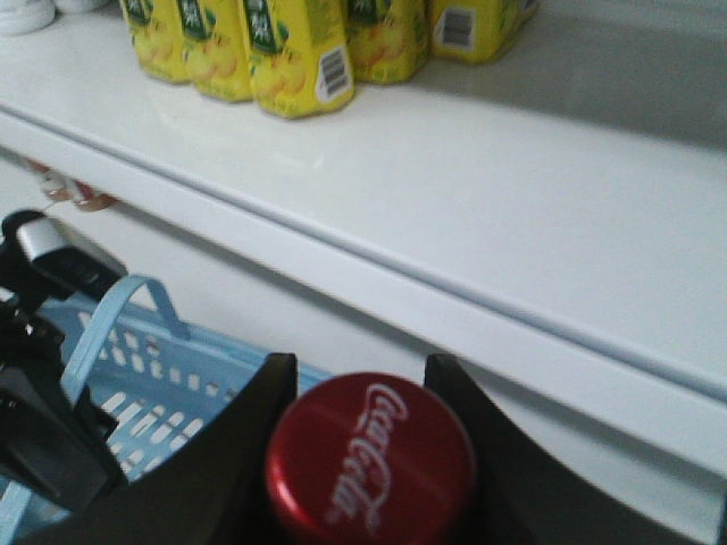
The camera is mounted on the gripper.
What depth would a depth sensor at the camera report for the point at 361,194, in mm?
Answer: around 314 mm
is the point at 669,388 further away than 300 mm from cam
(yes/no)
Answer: no
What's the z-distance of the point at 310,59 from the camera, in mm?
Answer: around 342 mm
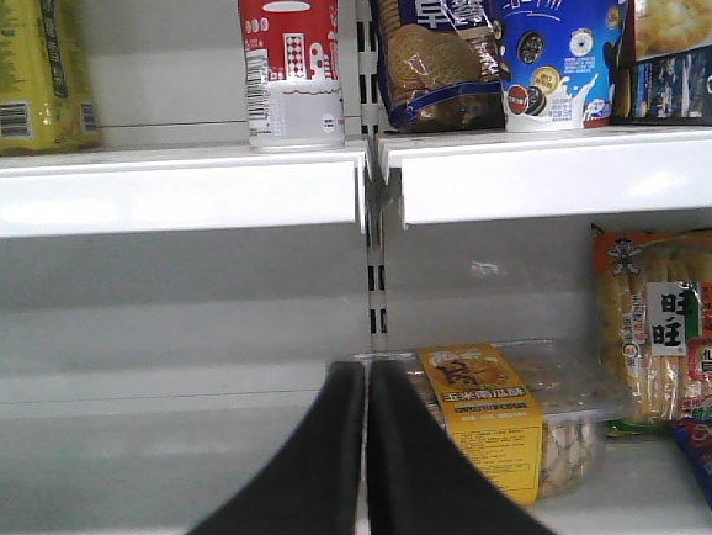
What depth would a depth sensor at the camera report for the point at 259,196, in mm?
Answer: around 302 mm
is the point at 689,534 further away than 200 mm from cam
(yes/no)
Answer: yes
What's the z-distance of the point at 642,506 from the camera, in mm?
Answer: around 474 mm
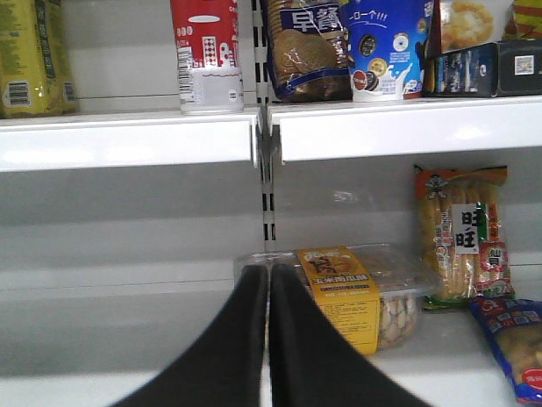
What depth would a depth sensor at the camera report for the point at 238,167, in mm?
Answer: around 652 mm
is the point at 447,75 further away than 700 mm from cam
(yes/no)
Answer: no
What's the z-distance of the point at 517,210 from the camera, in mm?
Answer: around 674 mm
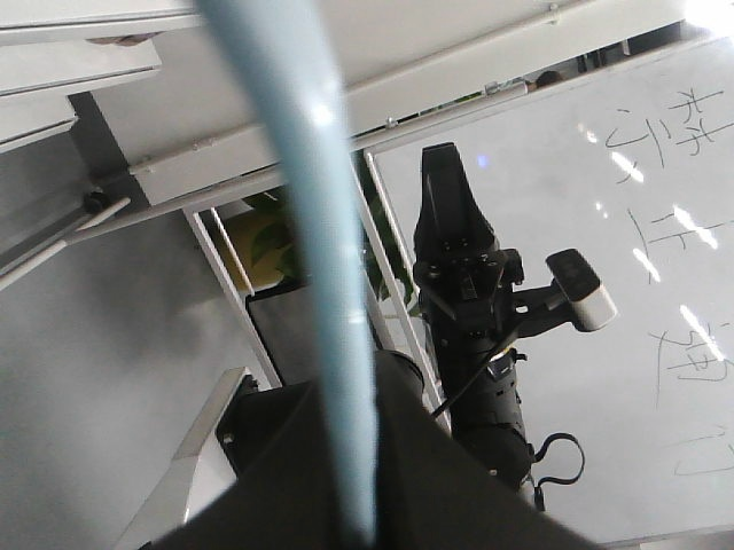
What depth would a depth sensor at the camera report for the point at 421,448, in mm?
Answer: around 80 mm
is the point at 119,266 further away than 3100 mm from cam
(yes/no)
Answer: no
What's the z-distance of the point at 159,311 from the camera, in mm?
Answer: around 1445 mm
